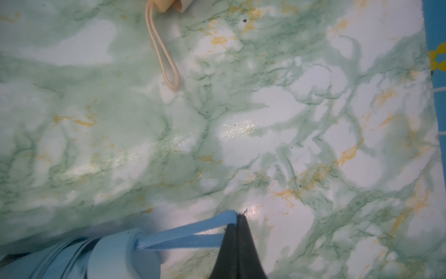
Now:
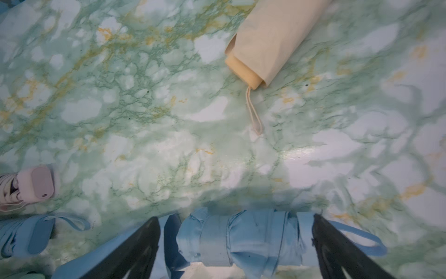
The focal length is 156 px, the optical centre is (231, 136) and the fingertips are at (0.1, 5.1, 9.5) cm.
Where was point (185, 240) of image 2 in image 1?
out of view
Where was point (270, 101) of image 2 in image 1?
[193, 39]
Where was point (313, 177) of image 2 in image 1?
[252, 150]
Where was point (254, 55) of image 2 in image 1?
out of view
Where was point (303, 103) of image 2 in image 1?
[241, 47]
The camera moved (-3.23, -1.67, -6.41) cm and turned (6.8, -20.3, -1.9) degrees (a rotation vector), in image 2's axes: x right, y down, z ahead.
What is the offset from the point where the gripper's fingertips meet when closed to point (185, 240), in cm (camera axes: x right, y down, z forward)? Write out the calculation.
Match in image 1: out of view, so can't triangulate
Estimated depth ~ 17.0 cm
Right of the camera ~ -5.0 cm
Down from the camera ~ 10.6 cm
Offset = (right, down, depth) - fingertips = (-5.0, 10.6, 17.0) - (0.1, 5.1, 9.5) = (-5.1, 5.5, 7.5) cm
If I closed now, would that point be between the fingertips? no
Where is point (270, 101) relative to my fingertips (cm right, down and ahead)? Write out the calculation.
Match in image 1: (193, 39)
Lens distortion: small
Corrected for the turn = (193, 39) rotated by (-6.8, 20.3, 1.9) degrees = (252, 64)
Parallax in y = 64 - 101 = -37 px
Pixels from centre = 64 - 136 = -72 px
Depth = (focal length * move down - pixels from centre * move ahead) / parallax = (156 * (-1.67) - (-72) * (-6.41)) / (-37) = (-260.52 - 461.52) / (-37) = -722.04 / (-37) = 19.5 cm
Right of the camera ~ 4.9 cm
Down from the camera ~ -4.1 cm
Offset = (right, down, depth) - fingertips = (4.9, -4.1, 19.5) - (0.1, 5.1, 9.5) = (4.8, -9.2, 10.0) cm
If I closed now, would that point be between the fingertips? no
